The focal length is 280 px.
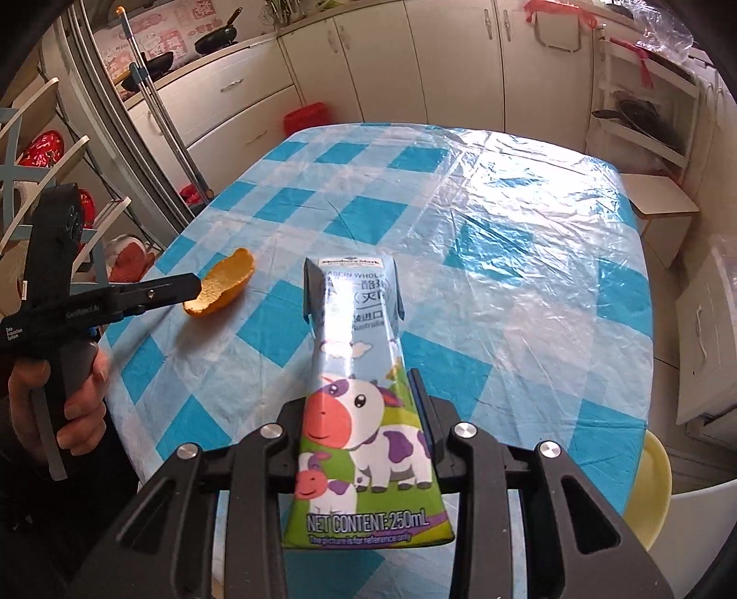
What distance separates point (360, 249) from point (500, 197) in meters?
0.131

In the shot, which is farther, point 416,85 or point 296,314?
point 416,85

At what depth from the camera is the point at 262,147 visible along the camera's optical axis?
48.94 inches

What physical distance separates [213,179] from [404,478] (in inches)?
56.44

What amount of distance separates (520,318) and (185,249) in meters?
0.353

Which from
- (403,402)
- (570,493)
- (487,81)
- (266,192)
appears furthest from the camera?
(487,81)

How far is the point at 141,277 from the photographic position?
472 millimetres

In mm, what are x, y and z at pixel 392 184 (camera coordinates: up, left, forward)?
(121, -24, 258)

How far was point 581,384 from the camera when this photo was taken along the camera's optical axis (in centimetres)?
11.7

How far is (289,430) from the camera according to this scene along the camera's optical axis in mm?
79

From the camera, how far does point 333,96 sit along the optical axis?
119.7cm

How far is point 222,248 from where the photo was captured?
0.879 ft

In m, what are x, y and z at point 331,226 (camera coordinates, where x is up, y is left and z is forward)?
(0.073, 0.033, 0.240)

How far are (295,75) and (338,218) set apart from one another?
1.565 metres

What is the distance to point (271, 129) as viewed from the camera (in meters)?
1.232

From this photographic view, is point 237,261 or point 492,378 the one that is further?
point 237,261

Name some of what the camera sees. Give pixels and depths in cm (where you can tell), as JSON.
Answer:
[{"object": "yellow chair", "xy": [652, 489]}, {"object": "peel", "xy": [226, 284], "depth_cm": 20.6}, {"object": "mop handle", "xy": [166, 120], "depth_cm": 53.1}, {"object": "white stool", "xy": [663, 198]}]

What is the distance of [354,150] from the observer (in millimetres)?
325
